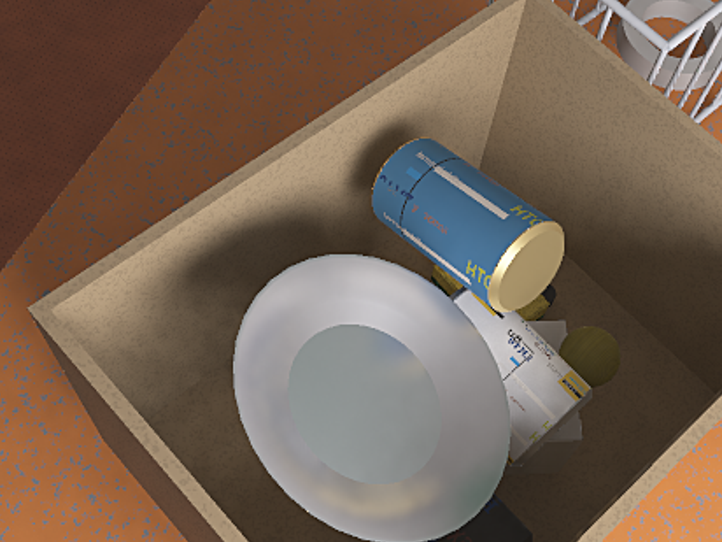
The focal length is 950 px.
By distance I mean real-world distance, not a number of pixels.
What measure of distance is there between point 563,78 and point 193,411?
0.372 metres

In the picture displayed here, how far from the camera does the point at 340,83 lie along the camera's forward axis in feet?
2.960

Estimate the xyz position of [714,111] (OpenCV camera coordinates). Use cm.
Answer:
(34.3, -15.5, 91.3)

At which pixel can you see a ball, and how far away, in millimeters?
(591, 355), 644 millimeters

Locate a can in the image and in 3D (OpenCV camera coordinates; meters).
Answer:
(468, 223), at (0.066, -0.029, 0.582)

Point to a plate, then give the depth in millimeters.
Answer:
(372, 399), 565 millimeters

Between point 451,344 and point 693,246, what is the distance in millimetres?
212

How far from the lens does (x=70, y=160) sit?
1729 millimetres

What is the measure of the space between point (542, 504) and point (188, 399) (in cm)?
28.3

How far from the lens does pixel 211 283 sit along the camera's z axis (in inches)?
25.38

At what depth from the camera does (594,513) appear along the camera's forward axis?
711 millimetres

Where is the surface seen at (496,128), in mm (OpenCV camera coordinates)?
(113, -118, 794)

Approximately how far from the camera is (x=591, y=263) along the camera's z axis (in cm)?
79.9

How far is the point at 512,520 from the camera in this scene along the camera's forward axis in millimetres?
646

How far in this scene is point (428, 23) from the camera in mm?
944

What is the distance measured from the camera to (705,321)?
721 mm
